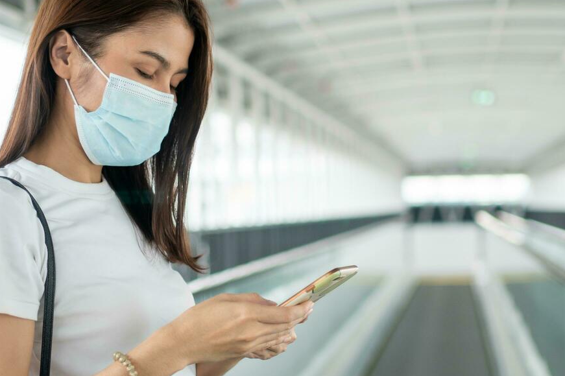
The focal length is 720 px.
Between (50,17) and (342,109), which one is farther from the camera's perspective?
(342,109)

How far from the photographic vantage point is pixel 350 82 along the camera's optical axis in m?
21.8

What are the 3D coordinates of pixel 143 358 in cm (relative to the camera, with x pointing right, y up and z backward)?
(-21, -25, -106)

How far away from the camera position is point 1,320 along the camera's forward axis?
1030 mm

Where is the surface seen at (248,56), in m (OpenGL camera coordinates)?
(-0.84, 3.27, -17.88)

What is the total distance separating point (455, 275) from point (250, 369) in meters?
13.6

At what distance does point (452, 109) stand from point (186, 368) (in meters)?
27.8

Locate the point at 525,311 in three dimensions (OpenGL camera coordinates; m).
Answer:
(2.69, -1.37, -7.89)

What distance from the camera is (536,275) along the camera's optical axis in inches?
294

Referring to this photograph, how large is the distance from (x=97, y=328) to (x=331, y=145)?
29.2 m

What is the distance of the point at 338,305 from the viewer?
741 centimetres

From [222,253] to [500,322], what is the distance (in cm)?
409

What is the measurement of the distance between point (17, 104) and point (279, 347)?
66 cm

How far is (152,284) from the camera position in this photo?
1.29 meters

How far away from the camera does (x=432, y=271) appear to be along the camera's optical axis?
17.9 metres

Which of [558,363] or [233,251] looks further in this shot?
[233,251]

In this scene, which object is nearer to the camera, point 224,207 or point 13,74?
point 13,74

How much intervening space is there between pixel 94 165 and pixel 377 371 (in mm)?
6266

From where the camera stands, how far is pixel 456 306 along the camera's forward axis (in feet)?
38.4

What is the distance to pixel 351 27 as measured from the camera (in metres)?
15.9

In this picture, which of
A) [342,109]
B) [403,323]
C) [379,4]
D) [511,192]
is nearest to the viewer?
[403,323]

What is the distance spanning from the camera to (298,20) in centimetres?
1499

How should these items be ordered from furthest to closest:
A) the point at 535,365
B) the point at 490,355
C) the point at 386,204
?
1. the point at 386,204
2. the point at 490,355
3. the point at 535,365
